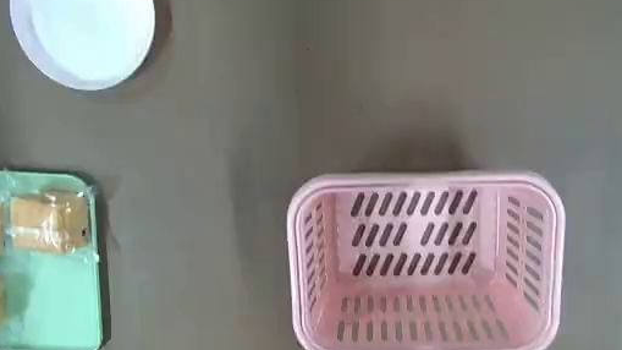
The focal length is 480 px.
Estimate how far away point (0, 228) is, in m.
0.65
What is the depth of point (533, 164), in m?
0.59
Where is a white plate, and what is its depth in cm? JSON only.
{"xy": [80, 0], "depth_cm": 58.9}
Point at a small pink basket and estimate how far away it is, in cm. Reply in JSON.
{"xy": [419, 269], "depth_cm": 63.4}
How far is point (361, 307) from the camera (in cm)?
59.8
